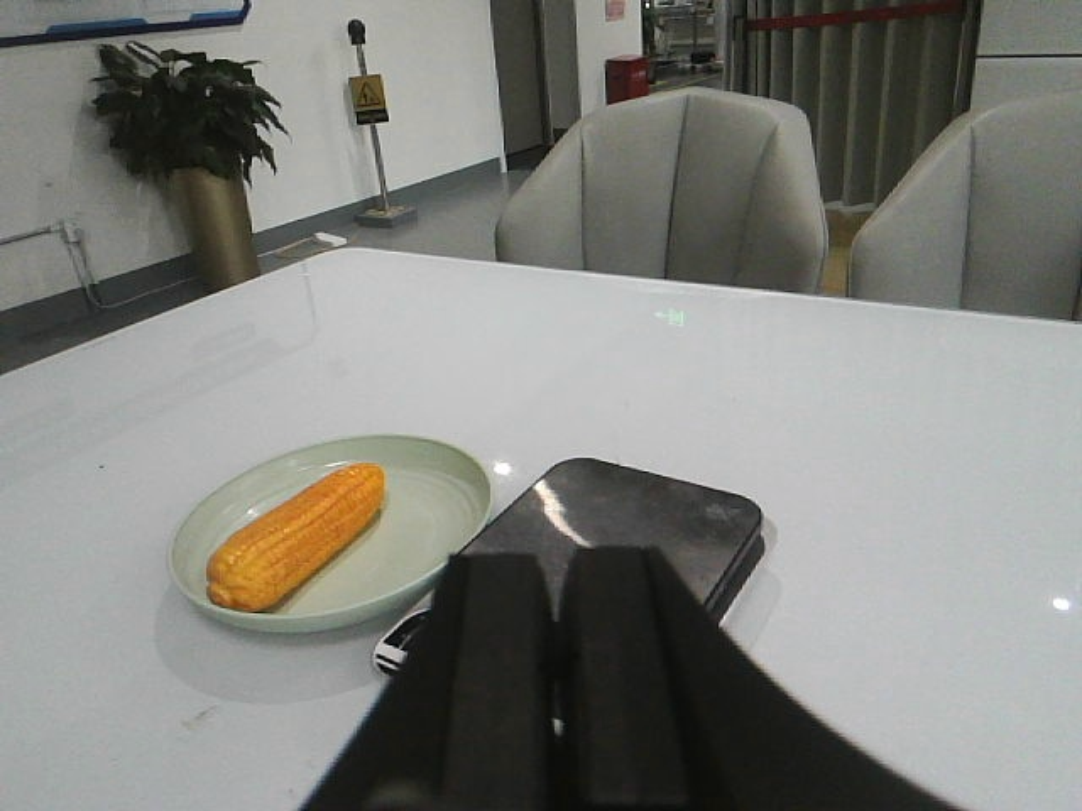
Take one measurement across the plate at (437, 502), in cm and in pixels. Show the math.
Real size ≈ 19.0 cm
Edges: (173, 574), (491, 495)
Apparent size = √((491 − 173)² + (574 − 495)²) = 328 px
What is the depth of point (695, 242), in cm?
122.1
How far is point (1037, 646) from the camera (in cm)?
40.9
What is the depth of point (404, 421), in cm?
68.9
